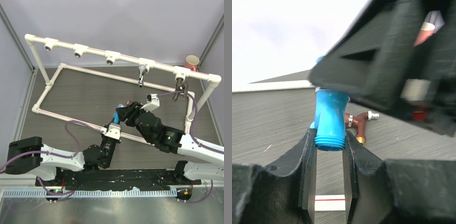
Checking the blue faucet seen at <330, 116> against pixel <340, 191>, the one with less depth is the blue faucet seen at <330, 116>.
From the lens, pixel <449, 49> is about 7.3 cm away.
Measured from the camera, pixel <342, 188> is 35.1 cm away.
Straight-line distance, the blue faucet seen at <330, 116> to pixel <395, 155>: 31.1 cm.
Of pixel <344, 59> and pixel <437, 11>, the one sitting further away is pixel <344, 59>.
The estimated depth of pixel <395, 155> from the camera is 40.2 cm.
